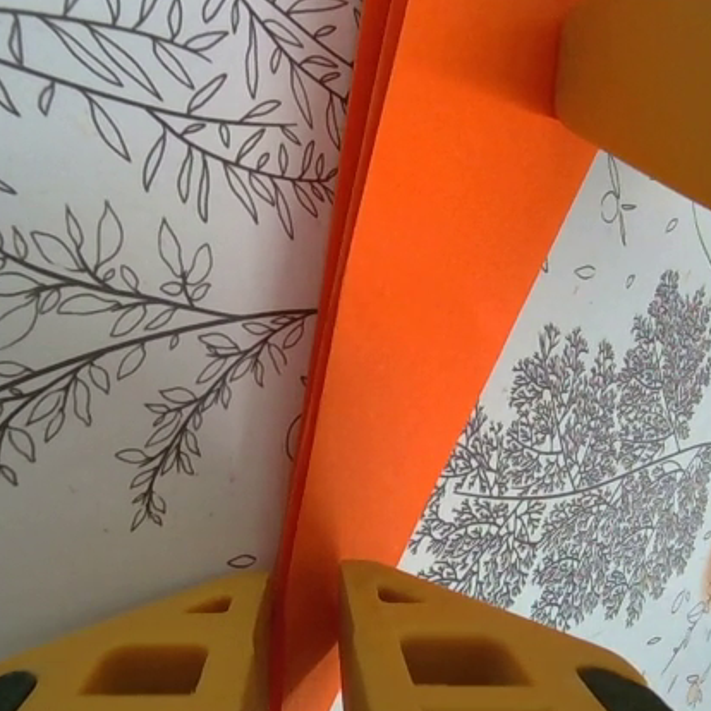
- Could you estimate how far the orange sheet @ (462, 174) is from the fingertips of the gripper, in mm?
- Around 64 millimetres to the orange sheet @ (462, 174).
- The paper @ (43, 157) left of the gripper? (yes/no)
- Yes.
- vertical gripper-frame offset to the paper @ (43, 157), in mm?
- Just 59 millimetres up.
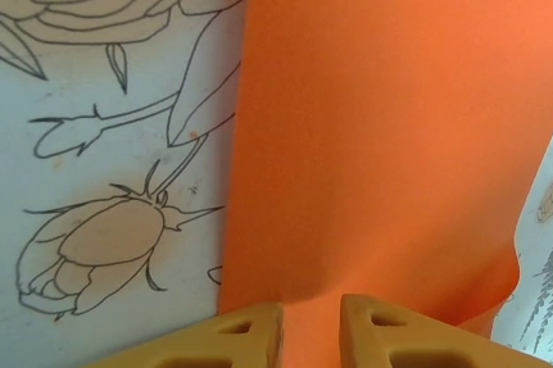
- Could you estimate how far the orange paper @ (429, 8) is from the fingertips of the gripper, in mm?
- Around 60 millimetres to the orange paper @ (429, 8).
